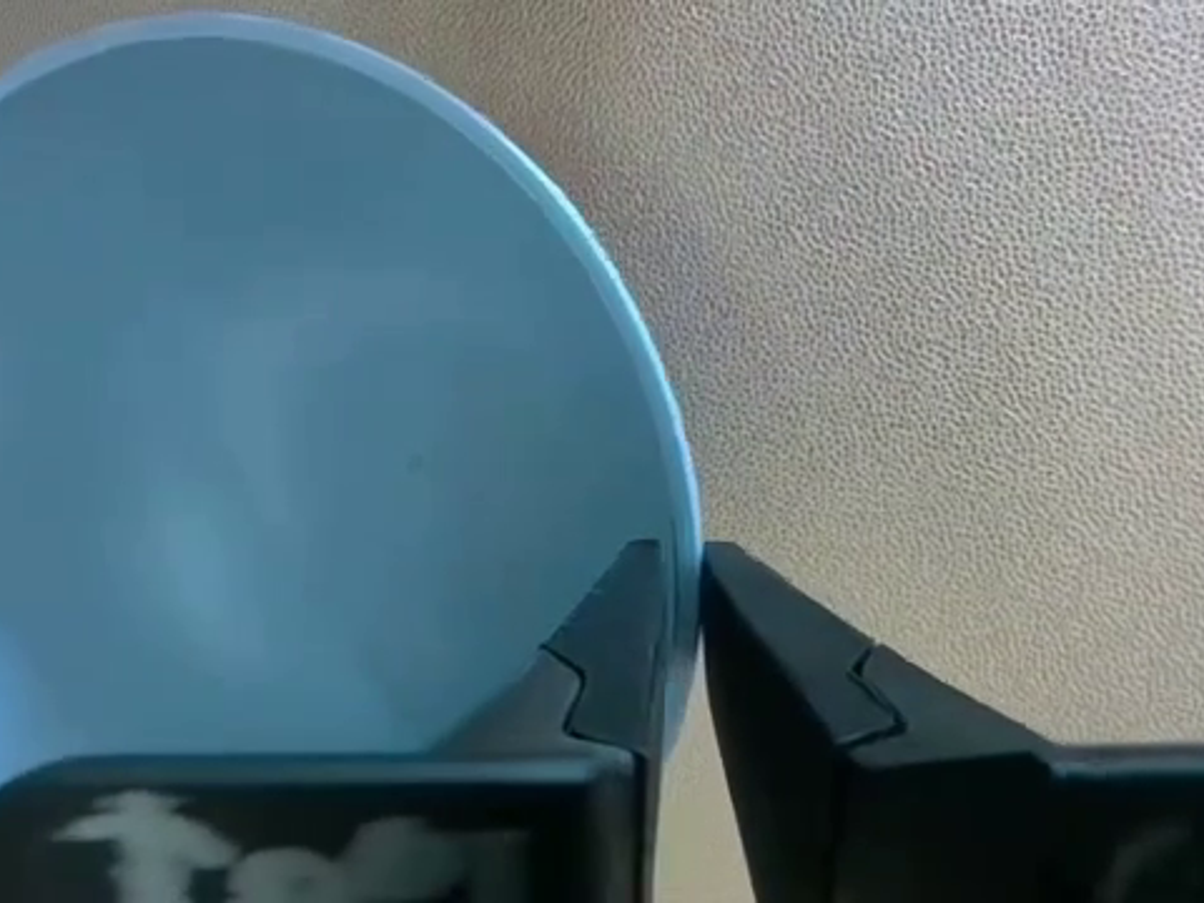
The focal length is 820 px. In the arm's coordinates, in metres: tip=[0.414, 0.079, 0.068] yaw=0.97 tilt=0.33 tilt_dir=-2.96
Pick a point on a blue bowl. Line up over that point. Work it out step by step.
Blue bowl: at (259, 440)
Where the gripper would land: (748, 490)
Error right in the picture ≈ -0.084 m
Error up in the picture ≈ 0.014 m
Picture right, in the arm's axes = (cos(yaw), sin(yaw)) = (cos(0.97), sin(0.97)) = (0.565, 0.825)
Picture up, in the arm's axes = (-sin(yaw), cos(yaw)) = (-0.825, 0.565)
Move = error right × picture right + error up × picture up = -0.084 × (0.565, 0.825) + 0.014 × (-0.825, 0.565) = (-0.059, -0.061) m
Target = tip + move = (0.414, 0.079) + (-0.059, -0.061) = (0.355, 0.018) m
Length of the move = √((-0.059)² + (-0.061)²) = 0.085 m
Already lined up (within 0.02 m)? 0.085 ≥ 0.02, so no
